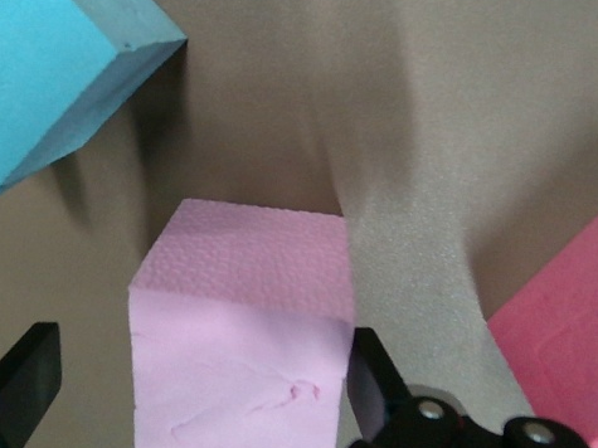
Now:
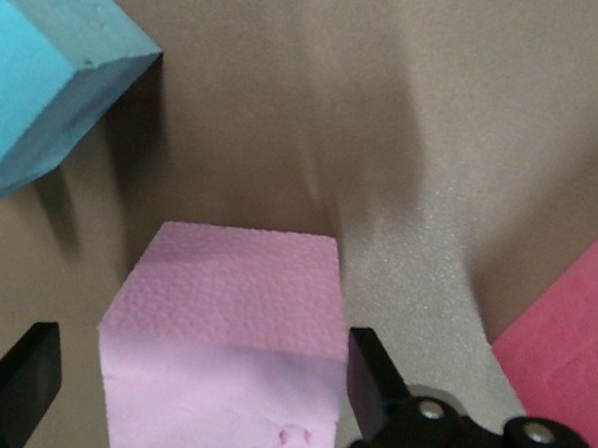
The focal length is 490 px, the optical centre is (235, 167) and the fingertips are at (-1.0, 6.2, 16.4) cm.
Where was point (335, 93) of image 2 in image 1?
[348, 81]
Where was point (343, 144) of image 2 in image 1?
[353, 129]
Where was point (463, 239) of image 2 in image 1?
[464, 221]
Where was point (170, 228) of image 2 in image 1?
[189, 204]
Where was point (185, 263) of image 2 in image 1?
[205, 235]
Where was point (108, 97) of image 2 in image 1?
[137, 79]
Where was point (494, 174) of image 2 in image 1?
[494, 160]
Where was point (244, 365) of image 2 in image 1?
[260, 325]
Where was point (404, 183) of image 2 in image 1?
[410, 166]
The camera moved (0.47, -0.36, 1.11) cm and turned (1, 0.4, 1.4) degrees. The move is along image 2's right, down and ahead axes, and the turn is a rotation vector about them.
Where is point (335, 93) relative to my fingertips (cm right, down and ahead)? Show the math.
Match in image 1: (348, 81)
Lens distortion: small
With the camera's turn undone = (348, 81) rotated by (-1, -0.4, -1.4) degrees = (342, 87)
Parallax in x = 342 - 335 = 7 px, too small to triangulate
Estimated depth ≈ 15.0 cm
Right of the camera = (x - centre x) * depth / focal length = (335 - 235) * 15.0 / 490 = 3.1 cm
Down from the camera = (y - centre y) * depth / focal length = (93 - 167) * 15.0 / 490 = -2.3 cm
Offset = (right, down, depth) - fingertips = (3.1, -2.3, 15.0) - (-1.0, 6.2, 16.4) = (4.1, -8.5, -1.4) cm
Between the fingers? no
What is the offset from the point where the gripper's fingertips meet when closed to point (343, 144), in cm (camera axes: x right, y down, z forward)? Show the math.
Match in image 1: (353, 129)
Lens distortion: small
With the camera's turn undone = (353, 129) rotated by (-1, -0.4, -1.4) degrees = (348, 135)
Parallax in y = 135 - 144 = -9 px, too small to triangulate
Estimated depth ≈ 15.4 cm
Right of the camera = (x - centre x) * depth / focal length = (343 - 235) * 15.4 / 490 = 3.4 cm
Down from the camera = (y - centre y) * depth / focal length = (144 - 167) * 15.4 / 490 = -0.7 cm
Offset = (right, down, depth) - fingertips = (3.4, -0.7, 15.4) - (-1.0, 6.2, 16.4) = (4.4, -6.9, -1.0) cm
Between the fingers? no
